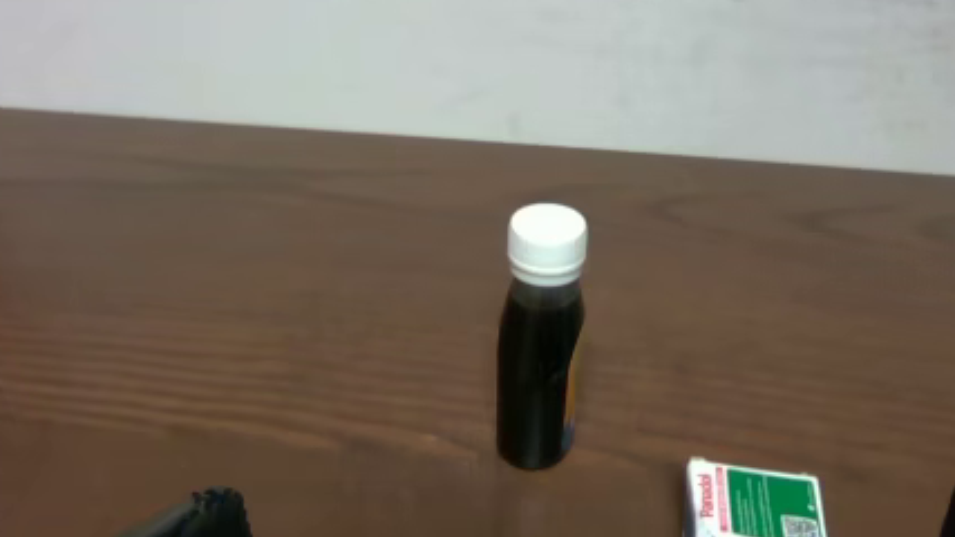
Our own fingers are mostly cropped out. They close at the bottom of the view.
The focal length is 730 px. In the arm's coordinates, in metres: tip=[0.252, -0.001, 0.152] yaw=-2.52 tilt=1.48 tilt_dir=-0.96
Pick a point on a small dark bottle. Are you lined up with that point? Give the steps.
Small dark bottle: at (542, 321)
Going straight down, the gripper lands: below the image
Error right in the image ~ -0.007 m
Error up in the image ~ 0.164 m
Image right, in the arm's axes = (cos(yaw), sin(yaw)) = (cos(-2.52), sin(-2.52)) = (-0.813, -0.582)
Image up, in the arm's axes = (-sin(yaw), cos(yaw)) = (0.582, -0.813)
Move = error right * image right + error up * image up = -0.007 * (-0.813, -0.582) + 0.164 * (0.582, -0.813) = (0.101, -0.129) m
New position = tip + move = (0.252, -0.001) + (0.101, -0.129) = (0.353, -0.130) m
Length of the move = sqrt(0.101**2 + (-0.129)**2) = 0.164 m
Lined up (within 0.02 m)? 0.164 >= 0.02, so no
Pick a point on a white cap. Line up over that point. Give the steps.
White cap: at (546, 224)
Going straight down, the gripper lands: below the image
Error right in the image ~ -0.007 m
Error up in the image ~ 0.175 m
Image right, in the arm's axes = (cos(yaw), sin(yaw)) = (cos(-2.52), sin(-2.52)) = (-0.813, -0.582)
Image up, in the arm's axes = (-sin(yaw), cos(yaw)) = (0.582, -0.813)
Move = error right * image right + error up * image up = -0.007 * (-0.813, -0.582) + 0.175 * (0.582, -0.813) = (0.108, -0.138) m
New position = tip + move = (0.252, -0.001) + (0.108, -0.138) = (0.360, -0.139) m
Length of the move = sqrt(0.108**2 + (-0.138)**2) = 0.175 m
Lined up to begin with (within 0.02 m)? 0.175 >= 0.02, so no
